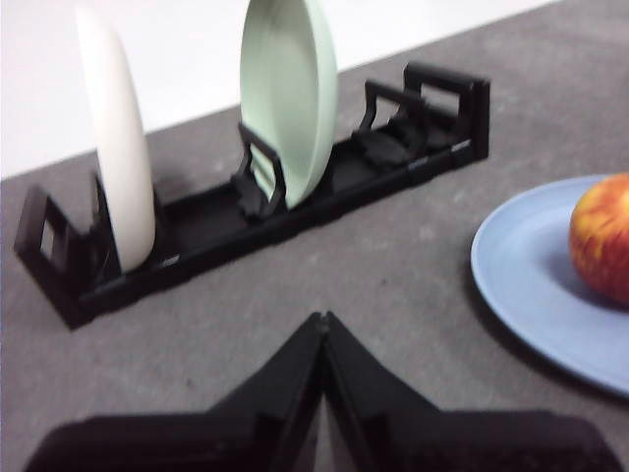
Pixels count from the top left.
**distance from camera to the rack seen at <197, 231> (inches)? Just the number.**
16.7

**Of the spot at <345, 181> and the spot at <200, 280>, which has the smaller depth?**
spot at <200, 280>

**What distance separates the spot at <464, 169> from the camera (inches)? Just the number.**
17.1

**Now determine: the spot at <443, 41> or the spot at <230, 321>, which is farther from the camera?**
spot at <443, 41>

